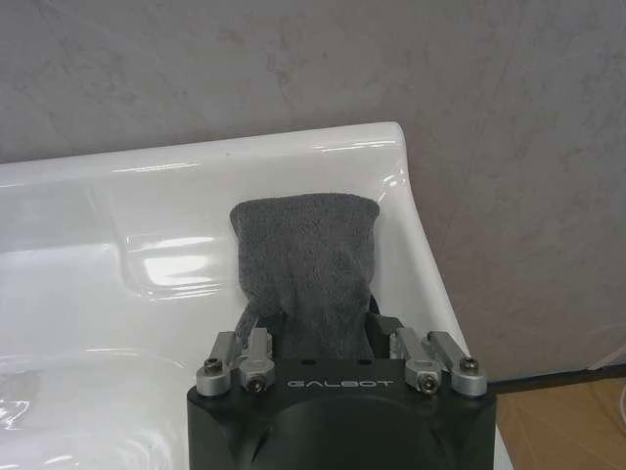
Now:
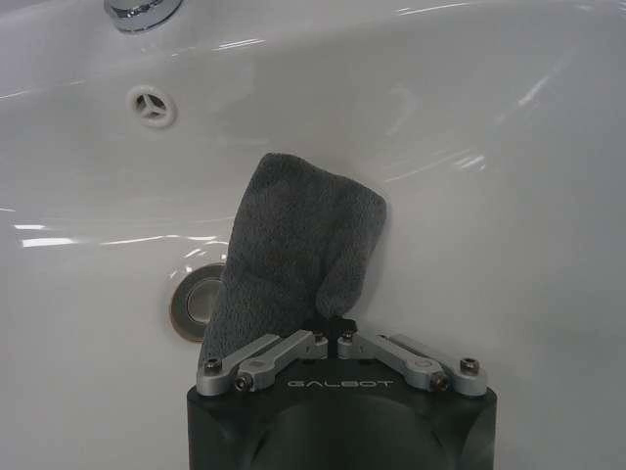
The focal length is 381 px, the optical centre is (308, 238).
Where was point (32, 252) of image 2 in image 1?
out of view
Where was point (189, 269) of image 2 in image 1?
out of view
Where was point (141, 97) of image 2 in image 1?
out of view
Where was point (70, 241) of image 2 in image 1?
out of view
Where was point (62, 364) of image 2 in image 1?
out of view
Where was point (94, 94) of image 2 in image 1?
out of view
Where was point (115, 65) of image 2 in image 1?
out of view
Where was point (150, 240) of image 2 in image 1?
out of view
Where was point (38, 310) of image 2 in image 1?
out of view
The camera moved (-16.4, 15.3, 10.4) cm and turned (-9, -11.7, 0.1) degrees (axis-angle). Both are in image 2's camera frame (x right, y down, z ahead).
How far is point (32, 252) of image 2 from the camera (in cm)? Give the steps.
In image 1: out of view, so can't triangulate
Estimated depth ~ 28.2 cm
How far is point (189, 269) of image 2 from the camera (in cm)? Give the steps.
In image 1: out of view, so can't triangulate
Estimated depth ~ 27.2 cm
